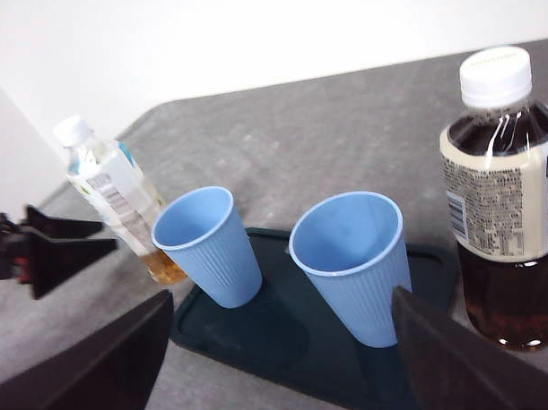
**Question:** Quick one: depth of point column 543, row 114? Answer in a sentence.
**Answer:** The depth of point column 543, row 114 is 19.2 centimetres.

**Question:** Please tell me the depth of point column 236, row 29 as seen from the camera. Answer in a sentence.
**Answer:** Relative to the camera, point column 236, row 29 sits at a depth of 77.6 centimetres.

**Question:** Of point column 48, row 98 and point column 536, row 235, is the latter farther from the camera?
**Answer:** no

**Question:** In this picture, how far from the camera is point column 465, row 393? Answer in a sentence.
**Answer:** The depth of point column 465, row 393 is 8.1 centimetres.

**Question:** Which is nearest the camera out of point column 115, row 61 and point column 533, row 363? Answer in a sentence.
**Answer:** In the depth comparison of point column 115, row 61 and point column 533, row 363, the closer one is point column 533, row 363.

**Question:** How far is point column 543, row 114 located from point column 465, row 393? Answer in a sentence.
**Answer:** As the crow flies, point column 543, row 114 to point column 465, row 393 is 16.5 centimetres.

